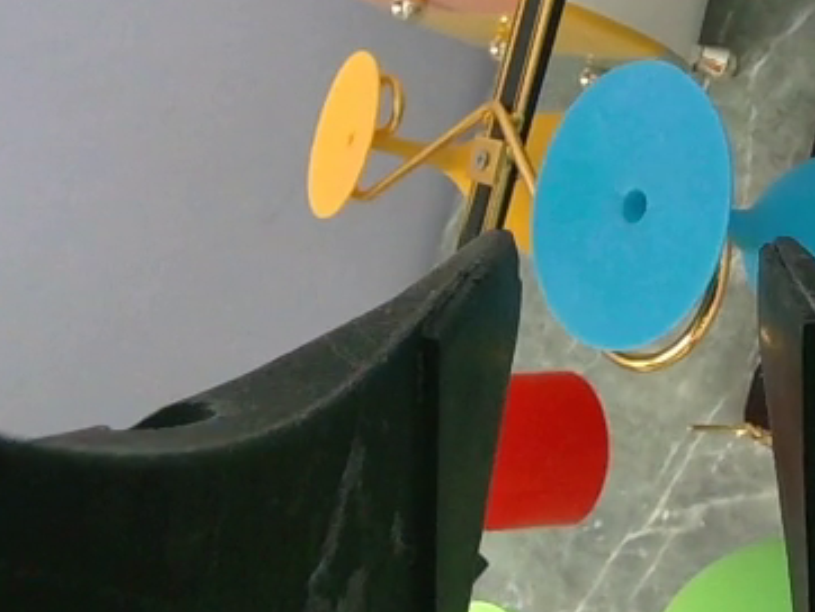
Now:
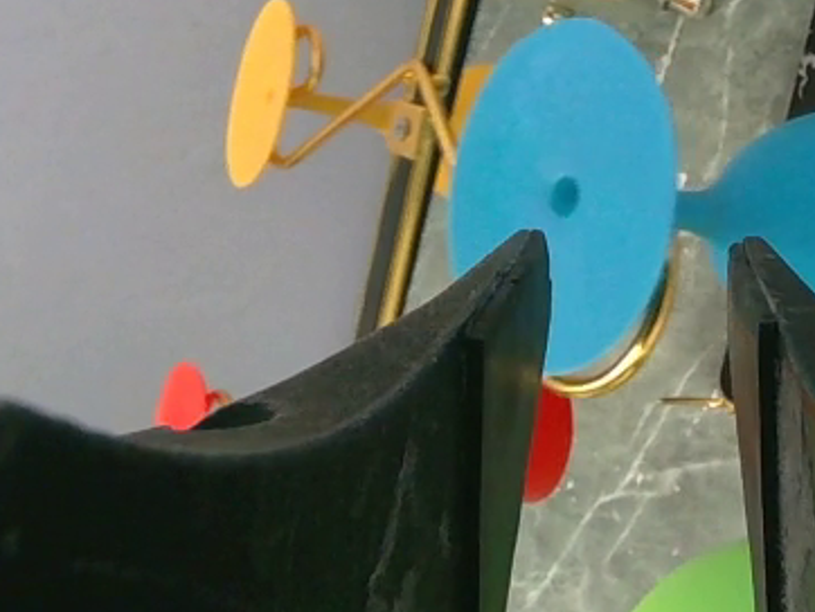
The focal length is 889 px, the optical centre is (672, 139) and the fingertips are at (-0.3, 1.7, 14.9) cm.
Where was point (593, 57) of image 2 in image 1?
[660, 92]
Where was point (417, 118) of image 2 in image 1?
[496, 150]
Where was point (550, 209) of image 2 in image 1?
[621, 217]
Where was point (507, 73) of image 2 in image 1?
[585, 106]
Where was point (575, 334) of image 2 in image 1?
[641, 314]
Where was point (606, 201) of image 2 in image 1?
[671, 210]
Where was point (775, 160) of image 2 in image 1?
[807, 188]
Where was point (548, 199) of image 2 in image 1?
[619, 209]
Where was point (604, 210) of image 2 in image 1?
[668, 217]
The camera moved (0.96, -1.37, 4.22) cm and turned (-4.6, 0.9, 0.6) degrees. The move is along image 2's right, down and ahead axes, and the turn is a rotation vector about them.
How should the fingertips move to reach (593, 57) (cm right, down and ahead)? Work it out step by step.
Same point in image 1: (660, 92)
Lens distortion: small
With the camera's turn undone = (660, 92) rotated by (4.6, -0.9, -0.6) degrees = (645, 20)
Shift in x = 645 - 593 = 52 px
Pixels from centre = 645 - 672 = -27 px
Depth = (focal length * move right - pixels from centre * move ahead) / shift = (889 * 0.96 - (-27) * 4.22) / 52 = (853.44 - (-113.94)) / 52 = 967.38 / 52 = 18.6 cm
Right of the camera = (x - centre x) * depth / focal length = (593 - 672) * 18.6 / 889 = -1.7 cm
Down from the camera = (y - centre y) * depth / focal length = (57 - 139) * 18.6 / 889 = -1.7 cm
Offset = (right, down, depth) - fingertips = (-1.7, -1.7, 18.6) - (-0.3, 1.7, 14.9) = (-1.4, -3.4, 3.7) cm
Between the fingers? no
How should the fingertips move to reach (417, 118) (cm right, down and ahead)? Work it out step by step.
Same point in image 1: (496, 150)
Lens distortion: small
With the camera's turn undone = (496, 150) rotated by (4.6, -0.9, -0.6) degrees = (481, 80)
Shift in x = 481 - 417 = 64 px
Pixels from centre = 481 - 672 = -191 px
Depth = (focal length * move right - pixels from centre * move ahead) / shift = (889 * 0.96 - (-191) * 4.22) / 64 = (853.44 - (-806.02)) / 64 = 1659.46 / 64 = 25.9 cm
Right of the camera = (x - centre x) * depth / focal length = (417 - 672) * 25.9 / 889 = -7.4 cm
Down from the camera = (y - centre y) * depth / focal length = (118 - 139) * 25.9 / 889 = -0.6 cm
Offset = (right, down, depth) - fingertips = (-7.4, -0.6, 25.9) - (-0.3, 1.7, 14.9) = (-7.1, -2.3, 11.0) cm
Between the fingers? no
